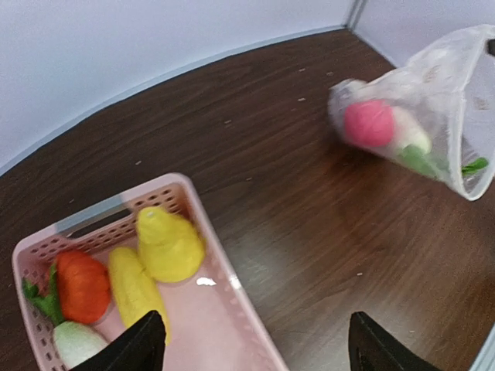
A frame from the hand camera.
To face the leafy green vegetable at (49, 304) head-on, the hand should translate 7.9 inches left and 3.5 inches down.
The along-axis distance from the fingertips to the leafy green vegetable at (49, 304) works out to 2.3 inches.
